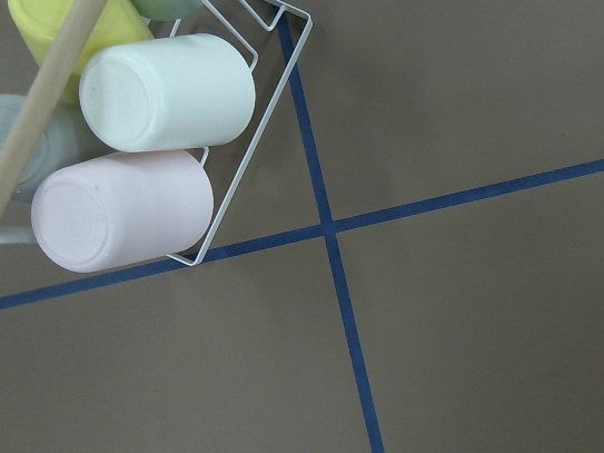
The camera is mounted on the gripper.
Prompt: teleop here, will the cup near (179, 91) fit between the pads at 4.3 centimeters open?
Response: Nope

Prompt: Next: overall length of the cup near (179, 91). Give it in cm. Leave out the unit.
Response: 10.3

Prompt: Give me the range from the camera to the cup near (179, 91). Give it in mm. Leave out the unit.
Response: 285

